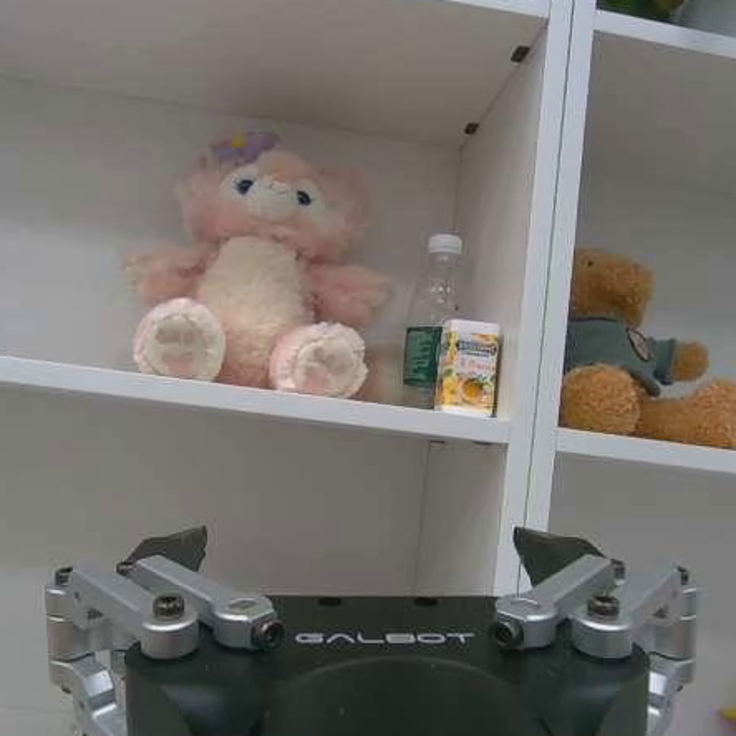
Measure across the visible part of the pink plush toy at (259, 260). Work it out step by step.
True size ≈ 20.2 cm
Endpoints: (164, 248), (381, 276)
Size in the image = √((381 - 164)² + (276 - 248)²) = 219 px
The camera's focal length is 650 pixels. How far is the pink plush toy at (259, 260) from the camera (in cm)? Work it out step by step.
Distance from the camera = focal length · true size / size in the image = 650 · 20.2 / 219 = 60.0 cm
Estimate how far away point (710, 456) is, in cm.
50.8
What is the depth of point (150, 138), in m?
0.72
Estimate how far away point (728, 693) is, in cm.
74.7
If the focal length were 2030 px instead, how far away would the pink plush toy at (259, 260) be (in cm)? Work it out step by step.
Distance from the camera = focal length · true size / size in the image = 2030 · 20.2 / 219 = 187.2 cm
